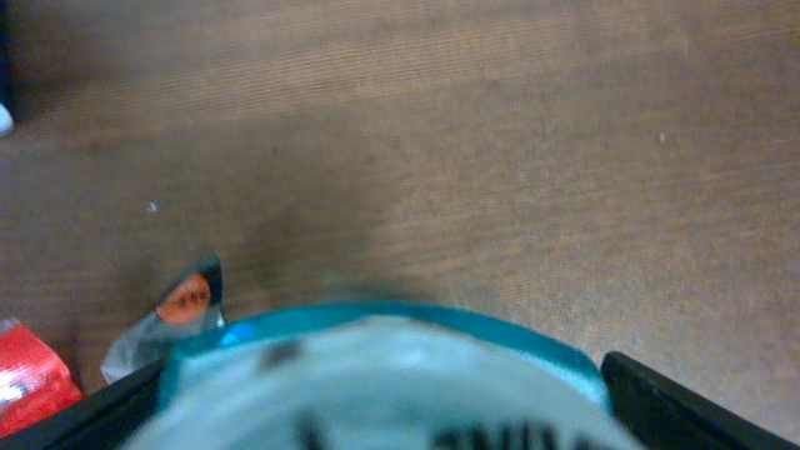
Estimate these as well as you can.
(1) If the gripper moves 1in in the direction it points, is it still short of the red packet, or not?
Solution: Yes
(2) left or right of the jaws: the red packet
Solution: Left
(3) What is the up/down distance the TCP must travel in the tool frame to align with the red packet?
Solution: 2.1in down
